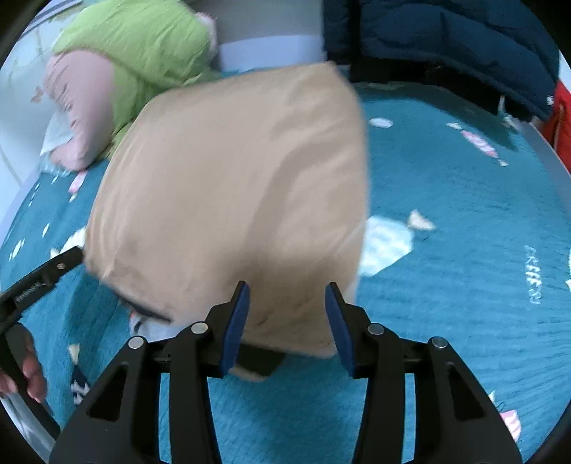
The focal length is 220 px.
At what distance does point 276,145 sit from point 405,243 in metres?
0.18

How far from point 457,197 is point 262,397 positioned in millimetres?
366

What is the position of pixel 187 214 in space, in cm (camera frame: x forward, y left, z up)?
(16.4, 7.9, 1.4)

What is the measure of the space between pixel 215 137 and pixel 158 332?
193 mm

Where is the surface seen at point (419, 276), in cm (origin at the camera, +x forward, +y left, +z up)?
(20.6, -14.6, -4.8)

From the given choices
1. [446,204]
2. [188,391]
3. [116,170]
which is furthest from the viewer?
[446,204]

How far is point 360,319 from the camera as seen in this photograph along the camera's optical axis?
0.08 metres

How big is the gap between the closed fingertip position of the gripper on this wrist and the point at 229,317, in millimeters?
51

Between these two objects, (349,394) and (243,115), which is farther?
(243,115)

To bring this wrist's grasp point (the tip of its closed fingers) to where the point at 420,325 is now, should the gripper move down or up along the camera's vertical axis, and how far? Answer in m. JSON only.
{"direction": "down", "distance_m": 0.057}

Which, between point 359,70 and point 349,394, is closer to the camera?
point 349,394

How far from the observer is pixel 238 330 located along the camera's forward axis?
0.09 m

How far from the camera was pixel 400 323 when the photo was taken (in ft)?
0.59

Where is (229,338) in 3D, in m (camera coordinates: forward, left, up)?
(0.076, 0.022, -0.041)

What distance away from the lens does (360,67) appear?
1.201 feet

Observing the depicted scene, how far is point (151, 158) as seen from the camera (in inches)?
7.39

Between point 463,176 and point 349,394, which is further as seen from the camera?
point 463,176

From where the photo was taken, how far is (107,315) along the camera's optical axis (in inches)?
8.18

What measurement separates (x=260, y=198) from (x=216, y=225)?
0.127 ft

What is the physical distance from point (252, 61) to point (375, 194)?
757 mm

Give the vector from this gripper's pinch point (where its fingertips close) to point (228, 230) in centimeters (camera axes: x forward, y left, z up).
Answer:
(2.8, 4.3, 3.8)

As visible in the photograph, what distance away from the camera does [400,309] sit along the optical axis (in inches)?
7.45

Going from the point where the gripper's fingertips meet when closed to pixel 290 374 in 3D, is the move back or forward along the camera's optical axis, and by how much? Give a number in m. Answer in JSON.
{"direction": "forward", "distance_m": 0.038}

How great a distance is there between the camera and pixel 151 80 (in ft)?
1.21

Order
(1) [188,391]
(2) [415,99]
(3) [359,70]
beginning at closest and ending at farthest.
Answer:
(1) [188,391], (3) [359,70], (2) [415,99]

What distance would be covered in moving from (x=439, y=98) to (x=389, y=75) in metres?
0.29

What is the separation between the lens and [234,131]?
177mm
